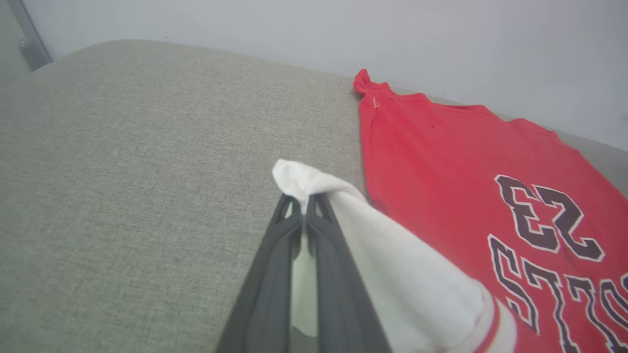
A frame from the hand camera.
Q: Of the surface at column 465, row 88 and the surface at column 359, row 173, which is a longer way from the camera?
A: the surface at column 465, row 88
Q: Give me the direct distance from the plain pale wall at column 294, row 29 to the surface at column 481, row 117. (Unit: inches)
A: 15.2 inches
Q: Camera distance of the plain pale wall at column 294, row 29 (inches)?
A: 19.3 inches
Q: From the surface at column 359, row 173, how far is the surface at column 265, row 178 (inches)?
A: 3.4 inches
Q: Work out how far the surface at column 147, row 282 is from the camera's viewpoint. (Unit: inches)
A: 5.3 inches
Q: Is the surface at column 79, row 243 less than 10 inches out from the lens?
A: yep
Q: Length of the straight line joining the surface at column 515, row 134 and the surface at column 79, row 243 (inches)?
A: 19.2 inches
